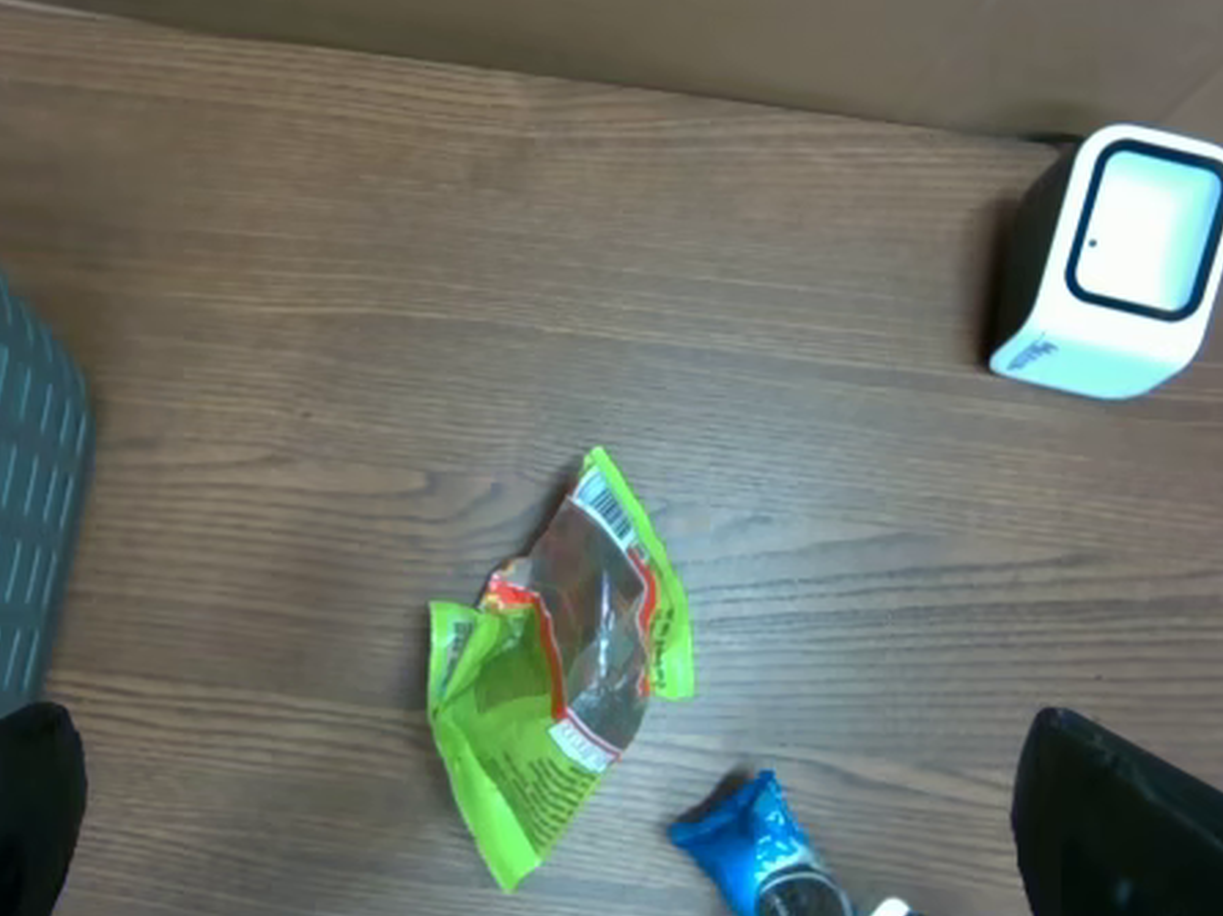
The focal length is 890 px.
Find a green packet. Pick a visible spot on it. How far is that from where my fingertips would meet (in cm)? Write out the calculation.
Where the fingertips would meet: at (531, 757), depth ≈ 9.5 cm
Green packet: at (555, 659), depth ≈ 40.6 cm
Ahead = object depth - fingertip depth = 40.6 - 9.5 = 31.1 cm
Right of the fingertips ≈ 0.8 cm
Down from the fingertips ≈ 6.5 cm
Straight-line distance = √(ahead² + right² + down²) = √(31.1² + 0.8² + 6.5²) = 31.8 cm
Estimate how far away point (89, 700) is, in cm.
44.6
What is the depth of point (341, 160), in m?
0.53
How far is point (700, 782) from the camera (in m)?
0.45
